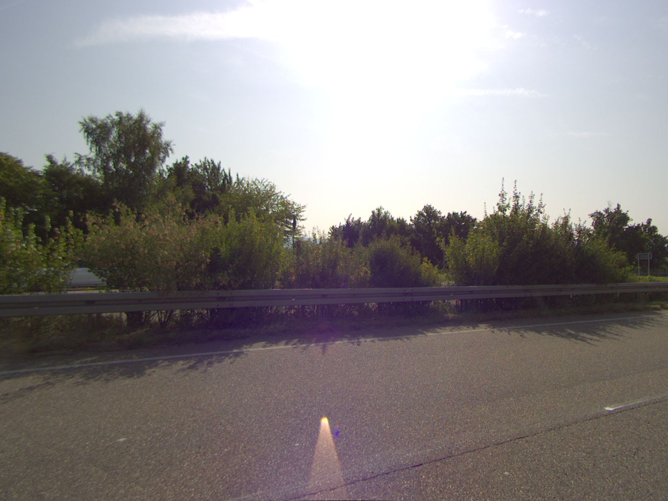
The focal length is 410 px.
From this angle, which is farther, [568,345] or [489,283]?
[489,283]

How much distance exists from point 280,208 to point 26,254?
1216 inches

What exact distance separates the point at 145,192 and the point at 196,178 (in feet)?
35.7

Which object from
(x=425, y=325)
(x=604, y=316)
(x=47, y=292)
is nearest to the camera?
(x=47, y=292)

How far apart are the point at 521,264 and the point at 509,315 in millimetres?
1887

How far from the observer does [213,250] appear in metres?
7.68

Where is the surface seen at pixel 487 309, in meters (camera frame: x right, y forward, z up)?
(3.94, 10.41, -1.45)

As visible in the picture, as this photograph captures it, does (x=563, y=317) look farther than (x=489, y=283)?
No

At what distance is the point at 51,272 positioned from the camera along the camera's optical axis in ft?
21.6

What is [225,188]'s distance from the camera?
4101 centimetres

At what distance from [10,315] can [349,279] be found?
219 inches

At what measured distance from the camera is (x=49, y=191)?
2295 centimetres

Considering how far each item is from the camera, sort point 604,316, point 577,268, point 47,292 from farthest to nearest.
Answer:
1. point 577,268
2. point 604,316
3. point 47,292

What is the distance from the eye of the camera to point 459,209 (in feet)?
175

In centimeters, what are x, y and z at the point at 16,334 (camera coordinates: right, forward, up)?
(-481, 639, -122)

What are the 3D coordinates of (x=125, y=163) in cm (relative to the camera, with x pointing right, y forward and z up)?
(-1399, 2805, 559)

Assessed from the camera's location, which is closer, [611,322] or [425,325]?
[425,325]

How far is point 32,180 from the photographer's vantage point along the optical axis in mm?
22445

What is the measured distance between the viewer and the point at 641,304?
1227 centimetres

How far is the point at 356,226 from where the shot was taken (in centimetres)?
6632

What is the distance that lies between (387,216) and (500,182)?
52442 mm

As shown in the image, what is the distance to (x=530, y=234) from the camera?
37.4 ft

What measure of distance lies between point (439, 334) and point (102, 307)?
5687 millimetres
